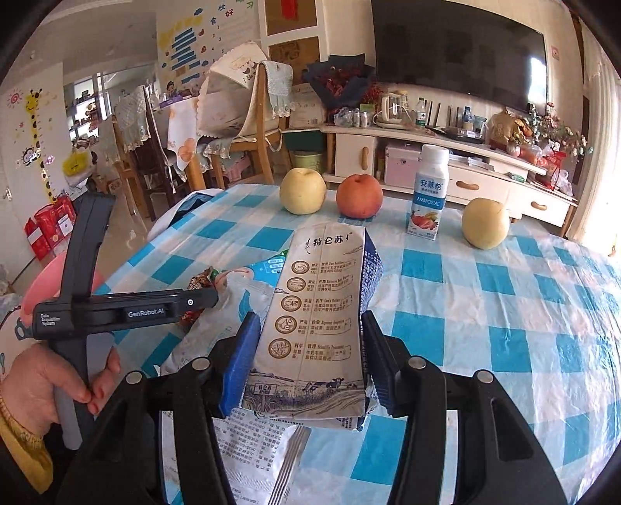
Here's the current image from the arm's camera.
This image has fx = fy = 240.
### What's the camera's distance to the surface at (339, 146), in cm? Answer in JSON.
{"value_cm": 134.6}

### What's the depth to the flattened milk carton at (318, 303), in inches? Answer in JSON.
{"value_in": 4.9}

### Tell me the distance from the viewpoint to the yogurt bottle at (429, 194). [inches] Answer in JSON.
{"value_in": 11.5}

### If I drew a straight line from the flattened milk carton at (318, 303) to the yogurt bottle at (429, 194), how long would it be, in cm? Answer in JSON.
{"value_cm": 25.6}

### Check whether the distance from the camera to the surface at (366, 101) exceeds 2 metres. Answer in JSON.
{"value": false}

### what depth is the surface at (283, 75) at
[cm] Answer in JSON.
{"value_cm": 116.7}

